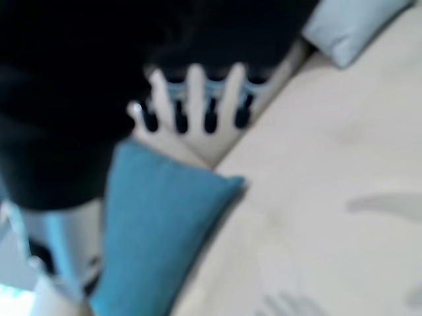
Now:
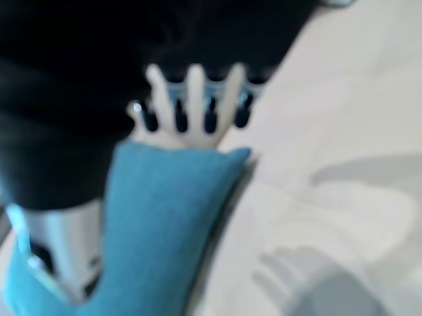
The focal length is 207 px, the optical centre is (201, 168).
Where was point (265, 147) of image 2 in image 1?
[256, 177]
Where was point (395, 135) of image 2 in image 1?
[334, 196]
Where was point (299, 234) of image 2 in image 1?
[265, 248]
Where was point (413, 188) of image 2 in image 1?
[332, 234]
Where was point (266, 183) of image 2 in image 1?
[251, 206]
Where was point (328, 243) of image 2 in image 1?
[280, 257]
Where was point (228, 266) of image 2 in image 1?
[216, 261]
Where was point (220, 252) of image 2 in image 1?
[211, 250]
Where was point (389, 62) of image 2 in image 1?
[349, 139]
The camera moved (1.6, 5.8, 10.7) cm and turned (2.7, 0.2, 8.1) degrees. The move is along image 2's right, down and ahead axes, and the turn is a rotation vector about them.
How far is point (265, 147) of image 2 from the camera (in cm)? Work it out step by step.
Match in image 1: (256, 177)
Lens distortion: small
With the camera's turn undone = (256, 177) rotated by (-2.7, -0.2, -8.1) degrees = (257, 179)
Shift in y = 179 - 147 = 32 px
Pixels from centre = 179 - 168 = 11 px
Depth = (focal length * move down - pixels from centre * move ahead) / shift = (207 * 5.8 - 11 * 10.7) / 32 = (1200.6 - 117.7) / 32 = 1082.9 / 32 = 33.8 cm
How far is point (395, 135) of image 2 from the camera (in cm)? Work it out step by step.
Match in image 1: (334, 196)
Lens distortion: small
With the camera's turn undone = (334, 196) rotated by (-2.7, -0.2, -8.1) degrees = (337, 187)
Shift in x = 337 - 395 = -58 px
Pixels from centre = 337 - 201 = 136 px
Depth = (focal length * move right - pixels from centre * move ahead) / shift = (207 * 1.6 - 136 * 10.7) / (-58) = (331.2 - 1455.2) / (-58) = -1124 / (-58) = 19.4 cm
